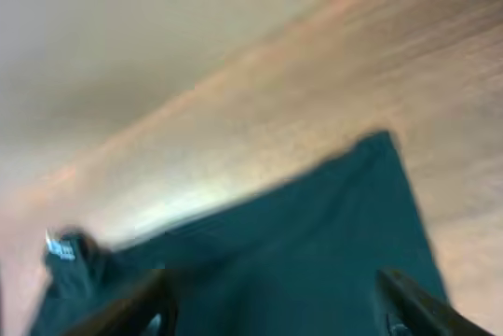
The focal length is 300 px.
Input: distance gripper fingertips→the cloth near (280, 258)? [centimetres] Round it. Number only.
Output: 25
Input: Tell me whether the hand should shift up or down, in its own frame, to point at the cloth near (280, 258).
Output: down
